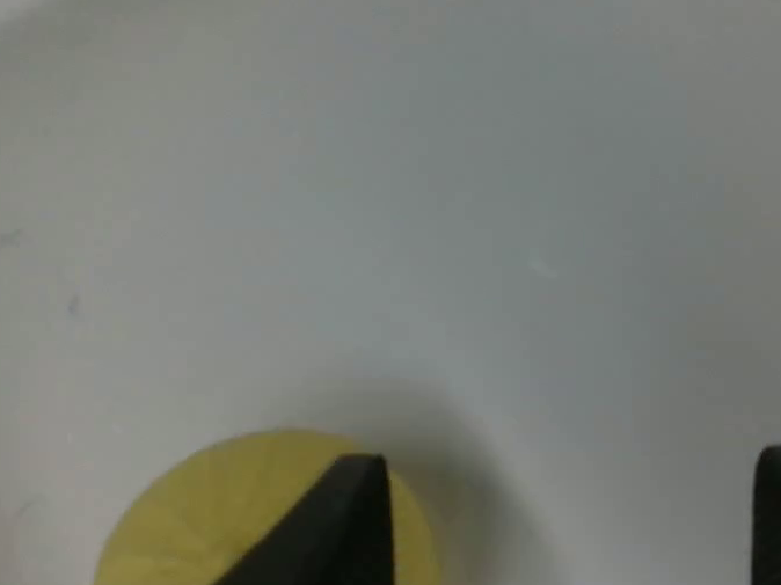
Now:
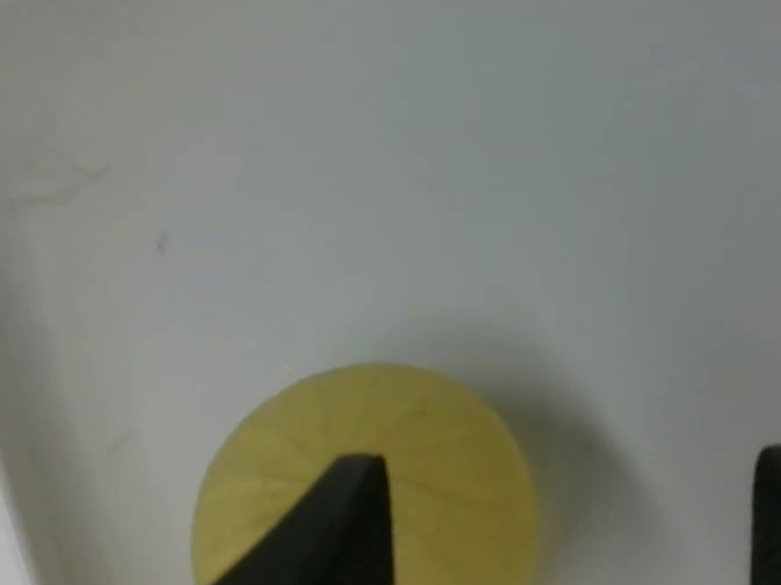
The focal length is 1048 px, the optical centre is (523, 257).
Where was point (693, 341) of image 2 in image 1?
[591, 401]
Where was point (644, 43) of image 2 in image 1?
[547, 108]
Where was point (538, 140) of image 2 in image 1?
[443, 204]
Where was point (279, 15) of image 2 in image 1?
[192, 79]
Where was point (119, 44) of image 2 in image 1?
[32, 107]
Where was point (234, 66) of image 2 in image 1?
[146, 130]
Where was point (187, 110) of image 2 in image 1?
[98, 174]
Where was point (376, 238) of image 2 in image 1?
[283, 301]
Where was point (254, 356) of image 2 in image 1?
[161, 420]
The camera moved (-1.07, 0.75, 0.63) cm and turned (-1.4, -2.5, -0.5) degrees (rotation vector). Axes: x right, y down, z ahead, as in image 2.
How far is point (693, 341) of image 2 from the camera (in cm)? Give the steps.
Same point in image 1: (591, 401)
Lens distortion: small
Corrected for the turn = (591, 401) rotated by (1.4, 2.5, 0.5) degrees = (636, 376)
Disparity in x = 636 - 693 = -57 px
Pixels from centre = 636 - 523 = 113 px
Depth = (focal length * move right - pixels from centre * move ahead) / disparity = (1048 * (-1.07) - 113 * 0.63) / (-57) = (-1121.36 - 71.19) / (-57) = -1192.55 / (-57) = 20.9 cm
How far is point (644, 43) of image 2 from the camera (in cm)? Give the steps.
Same point in image 1: (547, 108)
Lens distortion: small
Corrected for the turn = (547, 108) rotated by (1.4, 2.5, 0.5) degrees = (594, 82)
Disparity in x = 594 - 644 = -50 px
Pixels from centre = 594 - 523 = 71 px
Depth = (focal length * move right - pixels from centre * move ahead) / disparity = (1048 * (-1.07) - 71 * 0.63) / (-50) = (-1121.36 - 44.73) / (-50) = -1166.09 / (-50) = 23.3 cm
